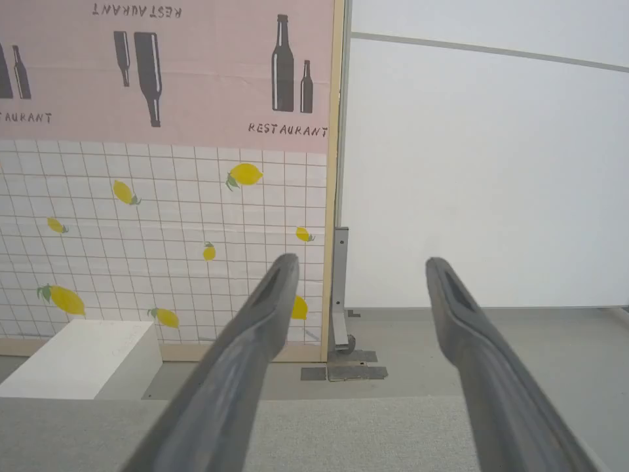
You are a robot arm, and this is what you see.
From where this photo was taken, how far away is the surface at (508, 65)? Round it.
78 centimetres

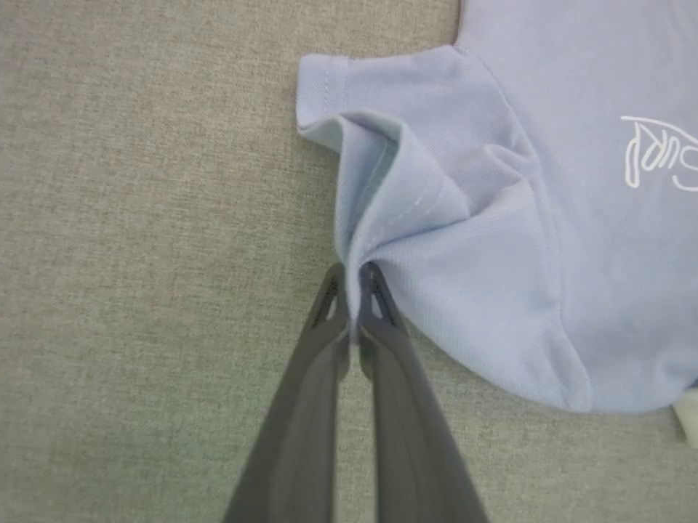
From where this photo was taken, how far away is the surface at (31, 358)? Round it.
11 centimetres

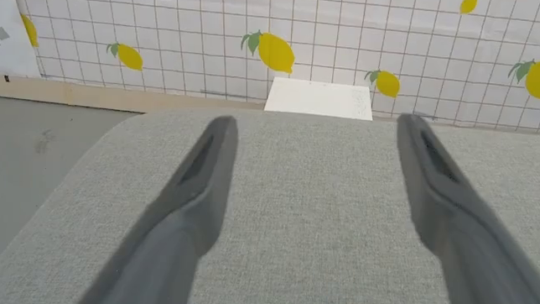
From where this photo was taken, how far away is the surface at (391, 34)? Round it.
81 centimetres

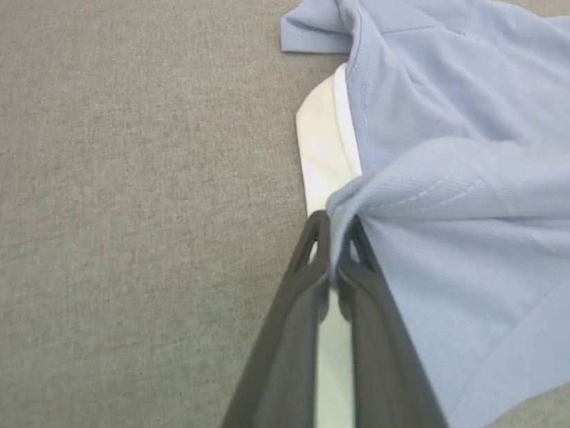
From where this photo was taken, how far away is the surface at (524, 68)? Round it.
23 centimetres

